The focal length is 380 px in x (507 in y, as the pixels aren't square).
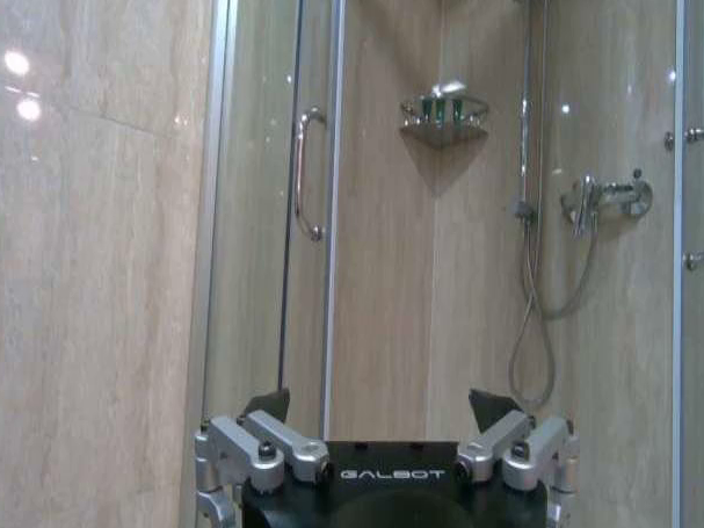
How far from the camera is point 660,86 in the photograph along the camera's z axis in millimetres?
919

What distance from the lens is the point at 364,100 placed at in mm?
1219

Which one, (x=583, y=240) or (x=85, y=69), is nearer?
(x=85, y=69)

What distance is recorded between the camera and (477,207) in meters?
1.283

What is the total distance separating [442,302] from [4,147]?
3.889 ft

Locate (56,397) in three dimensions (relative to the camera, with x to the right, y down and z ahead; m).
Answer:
(-0.567, 0.192, 0.733)

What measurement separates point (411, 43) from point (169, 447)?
1210mm

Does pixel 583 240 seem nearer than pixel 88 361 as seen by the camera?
No

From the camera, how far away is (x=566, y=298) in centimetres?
103.8

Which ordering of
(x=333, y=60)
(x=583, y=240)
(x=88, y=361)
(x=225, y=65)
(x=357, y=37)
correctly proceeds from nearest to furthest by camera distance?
1. (x=333, y=60)
2. (x=88, y=361)
3. (x=225, y=65)
4. (x=583, y=240)
5. (x=357, y=37)

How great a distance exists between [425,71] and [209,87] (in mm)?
814

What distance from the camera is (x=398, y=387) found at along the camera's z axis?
1294 millimetres

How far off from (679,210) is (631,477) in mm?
607

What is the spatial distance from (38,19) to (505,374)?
1.288 metres

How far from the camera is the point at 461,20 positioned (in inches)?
55.08

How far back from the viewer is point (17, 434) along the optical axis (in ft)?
2.297

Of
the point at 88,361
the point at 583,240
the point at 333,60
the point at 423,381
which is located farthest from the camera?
the point at 423,381

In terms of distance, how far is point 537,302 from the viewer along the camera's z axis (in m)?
1.097

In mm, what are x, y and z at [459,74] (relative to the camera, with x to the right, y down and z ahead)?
(398, -520, 1384)

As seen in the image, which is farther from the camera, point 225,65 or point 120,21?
point 225,65

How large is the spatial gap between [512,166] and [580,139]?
20.1cm

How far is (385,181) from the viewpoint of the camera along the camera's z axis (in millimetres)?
1274

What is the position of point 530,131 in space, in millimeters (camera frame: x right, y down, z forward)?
(547, -303, 1142)
